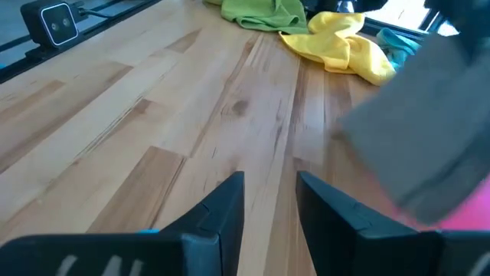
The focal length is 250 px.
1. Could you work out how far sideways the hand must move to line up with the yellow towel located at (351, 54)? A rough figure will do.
right by 17 centimetres
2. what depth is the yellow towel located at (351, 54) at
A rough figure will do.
45 centimetres
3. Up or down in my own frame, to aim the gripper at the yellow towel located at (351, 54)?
up
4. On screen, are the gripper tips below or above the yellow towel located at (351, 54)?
below
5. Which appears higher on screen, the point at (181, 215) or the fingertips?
the fingertips
